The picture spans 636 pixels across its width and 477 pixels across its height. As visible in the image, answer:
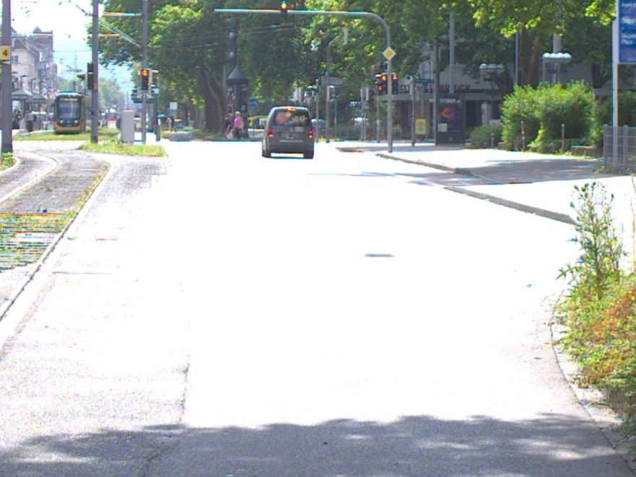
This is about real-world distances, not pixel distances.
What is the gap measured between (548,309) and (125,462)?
9566mm

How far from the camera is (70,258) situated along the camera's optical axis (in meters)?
25.7

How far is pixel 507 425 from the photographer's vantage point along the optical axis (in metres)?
12.4

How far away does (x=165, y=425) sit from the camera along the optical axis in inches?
482

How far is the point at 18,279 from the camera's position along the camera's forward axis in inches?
866

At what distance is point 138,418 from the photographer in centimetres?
1231

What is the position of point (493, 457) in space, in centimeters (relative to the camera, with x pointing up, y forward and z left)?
(-99, 1132, -80)

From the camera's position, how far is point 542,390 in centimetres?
1390

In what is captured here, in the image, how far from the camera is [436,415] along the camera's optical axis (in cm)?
1274

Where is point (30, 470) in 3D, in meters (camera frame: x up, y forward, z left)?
(-0.98, 10.57, 1.23)

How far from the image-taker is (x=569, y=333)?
1765 centimetres

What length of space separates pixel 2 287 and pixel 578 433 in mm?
9879

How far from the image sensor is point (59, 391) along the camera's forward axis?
44.0 ft

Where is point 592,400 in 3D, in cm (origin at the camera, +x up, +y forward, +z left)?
(-88, 1355, -150)

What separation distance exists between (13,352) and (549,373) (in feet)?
11.2
